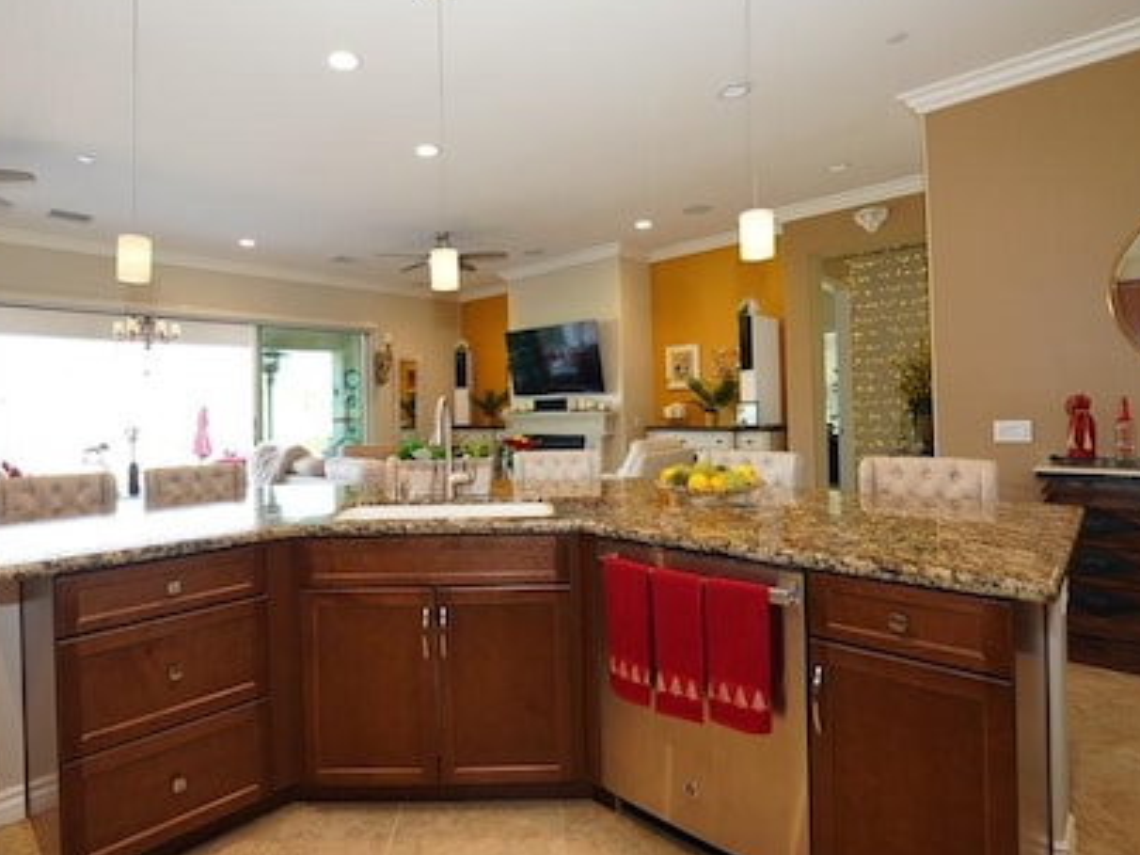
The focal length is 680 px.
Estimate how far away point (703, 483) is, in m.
2.402
